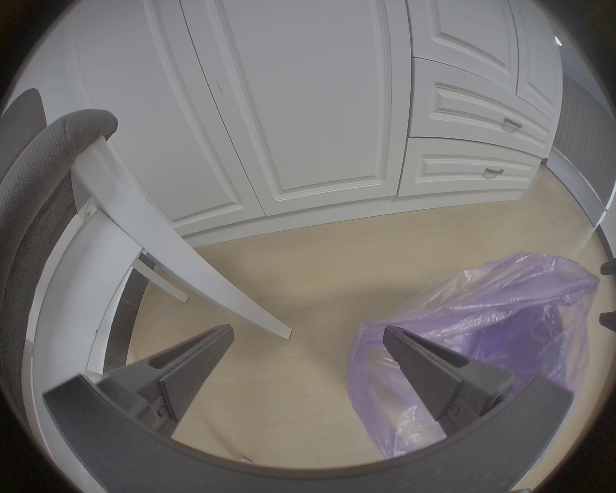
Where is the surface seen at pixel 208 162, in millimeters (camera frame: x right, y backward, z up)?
(-242, -340, 207)

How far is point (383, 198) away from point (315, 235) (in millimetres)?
241

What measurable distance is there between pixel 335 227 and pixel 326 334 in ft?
1.06

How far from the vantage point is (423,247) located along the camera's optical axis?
0.43 metres

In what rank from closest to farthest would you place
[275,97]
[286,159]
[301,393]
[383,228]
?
1. [275,97]
2. [301,393]
3. [286,159]
4. [383,228]

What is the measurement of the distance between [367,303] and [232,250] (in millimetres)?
462

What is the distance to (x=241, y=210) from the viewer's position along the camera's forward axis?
466 mm

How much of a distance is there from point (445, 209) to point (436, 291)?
346 millimetres

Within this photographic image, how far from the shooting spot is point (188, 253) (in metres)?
0.12

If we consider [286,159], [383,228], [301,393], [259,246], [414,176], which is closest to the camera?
[301,393]

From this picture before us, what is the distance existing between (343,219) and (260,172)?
295mm

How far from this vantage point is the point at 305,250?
498 millimetres

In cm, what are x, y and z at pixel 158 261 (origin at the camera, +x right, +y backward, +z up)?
(-10.7, -9.5, -1.0)

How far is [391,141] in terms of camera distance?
1.072 ft

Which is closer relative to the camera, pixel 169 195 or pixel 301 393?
pixel 301 393

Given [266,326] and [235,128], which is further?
[235,128]

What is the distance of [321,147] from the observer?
1.122ft

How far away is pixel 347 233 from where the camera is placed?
510 mm

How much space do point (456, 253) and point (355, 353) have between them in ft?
1.34

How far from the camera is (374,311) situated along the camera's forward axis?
1.165 ft

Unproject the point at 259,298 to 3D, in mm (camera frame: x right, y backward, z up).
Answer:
(-130, -429, -140)

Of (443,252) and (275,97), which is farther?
(443,252)

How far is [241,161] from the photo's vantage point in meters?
0.35
